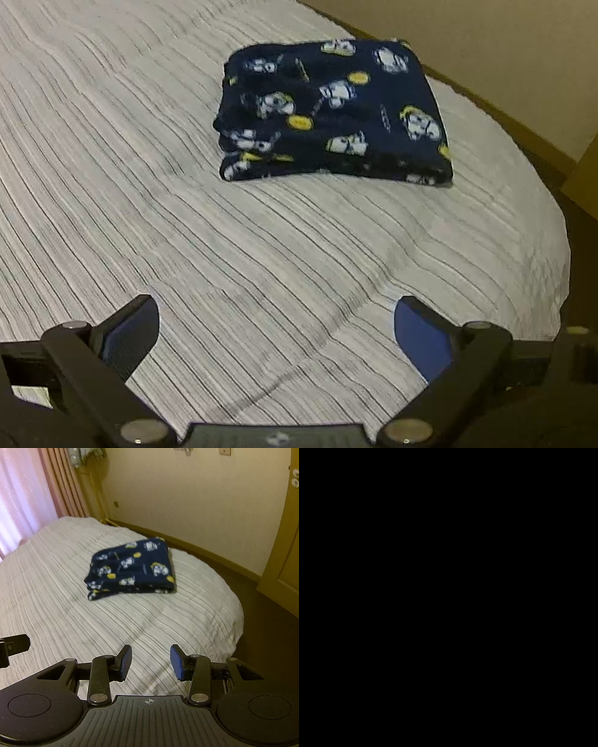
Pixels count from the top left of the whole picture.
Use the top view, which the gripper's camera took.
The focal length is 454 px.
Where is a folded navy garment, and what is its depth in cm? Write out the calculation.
Pixel: (334, 115)
Endpoints: (218, 108), (440, 113)
Size in the image = √((440 - 218)² + (113 - 108)²) = 222 px
Actual size ≈ 31.5 cm
Depth = focal length × actual size / size in the image = 454 × 31.5 / 222 = 64.4 cm
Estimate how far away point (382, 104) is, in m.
0.61
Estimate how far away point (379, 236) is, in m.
0.54
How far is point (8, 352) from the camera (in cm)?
8.2
